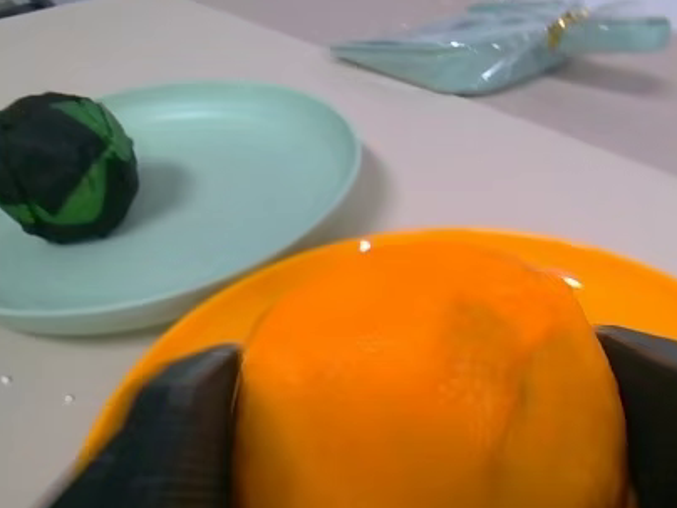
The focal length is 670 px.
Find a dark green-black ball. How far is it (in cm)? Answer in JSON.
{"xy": [61, 161], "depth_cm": 26.2}
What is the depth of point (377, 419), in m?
0.076
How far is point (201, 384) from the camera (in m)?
0.080
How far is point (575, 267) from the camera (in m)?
0.228
